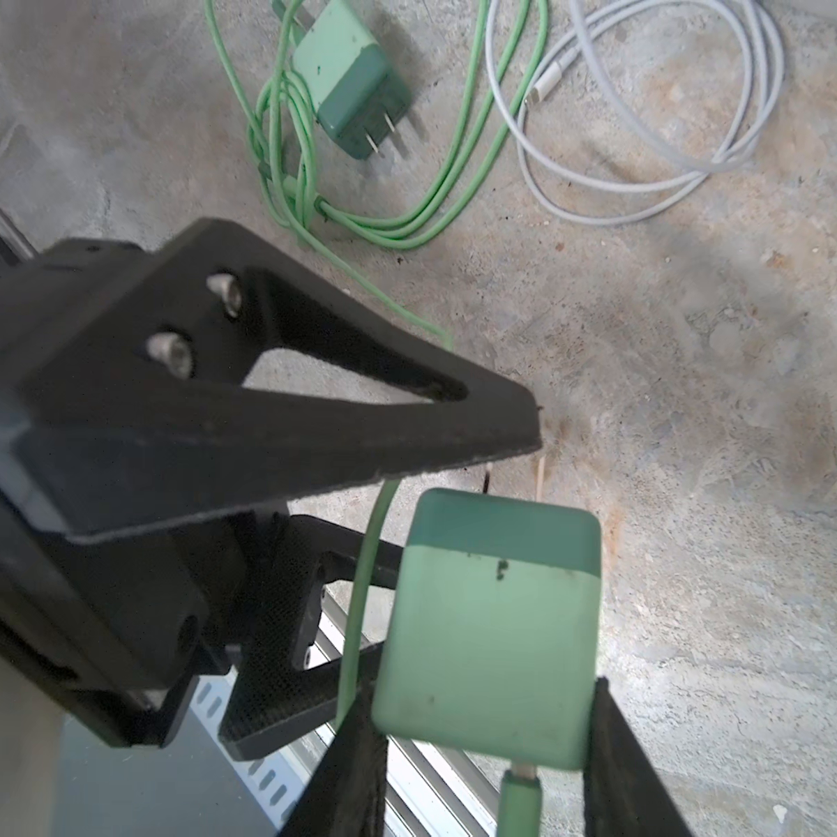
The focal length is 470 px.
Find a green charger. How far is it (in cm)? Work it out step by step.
Pixel: (356, 85)
Edges: (312, 103), (385, 54)
Size in pixels = sqrt((385 - 312)**2 + (103 - 54)**2) = 88 px
Physical size ~ 4.0 cm
Distance from the camera = focal length * physical size / size in pixels = 470 * 4.0 / 88 = 21.4 cm
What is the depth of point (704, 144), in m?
0.19
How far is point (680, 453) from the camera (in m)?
0.20
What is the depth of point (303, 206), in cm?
23.1
